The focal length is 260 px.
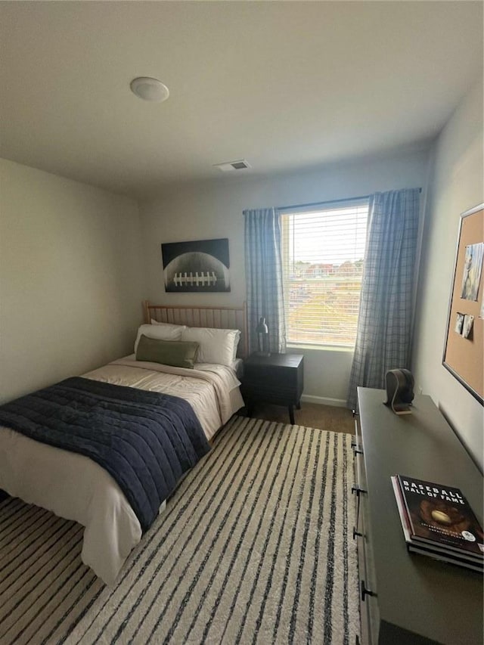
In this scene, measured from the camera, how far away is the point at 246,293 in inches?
118

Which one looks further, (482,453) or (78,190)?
(78,190)

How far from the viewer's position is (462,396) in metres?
1.28

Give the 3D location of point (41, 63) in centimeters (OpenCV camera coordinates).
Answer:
(-94, -122, 121)

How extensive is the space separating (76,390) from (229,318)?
5.62ft

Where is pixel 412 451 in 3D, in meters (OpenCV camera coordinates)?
(0.77, 0.59, 1.17)

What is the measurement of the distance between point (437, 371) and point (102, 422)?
2.21 m

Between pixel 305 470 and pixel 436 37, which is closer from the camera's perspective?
pixel 436 37

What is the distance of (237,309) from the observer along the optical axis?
3107mm

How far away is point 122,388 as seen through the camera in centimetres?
217

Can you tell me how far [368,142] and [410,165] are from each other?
0.52 metres

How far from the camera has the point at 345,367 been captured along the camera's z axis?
9.18ft

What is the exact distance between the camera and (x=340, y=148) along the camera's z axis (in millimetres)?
2148

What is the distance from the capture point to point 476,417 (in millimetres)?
1133

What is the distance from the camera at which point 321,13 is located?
1.01 m

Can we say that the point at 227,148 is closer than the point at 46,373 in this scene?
Yes

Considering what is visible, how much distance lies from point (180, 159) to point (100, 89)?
0.94 m

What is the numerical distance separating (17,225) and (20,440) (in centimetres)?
184

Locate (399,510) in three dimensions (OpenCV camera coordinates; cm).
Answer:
(53, 64, 87)

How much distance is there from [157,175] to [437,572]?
10.6 feet

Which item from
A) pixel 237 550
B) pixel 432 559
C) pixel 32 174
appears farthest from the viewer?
pixel 32 174

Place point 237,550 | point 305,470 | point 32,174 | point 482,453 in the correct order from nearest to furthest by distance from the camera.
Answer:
point 482,453 → point 237,550 → point 305,470 → point 32,174

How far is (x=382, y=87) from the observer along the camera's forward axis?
143cm
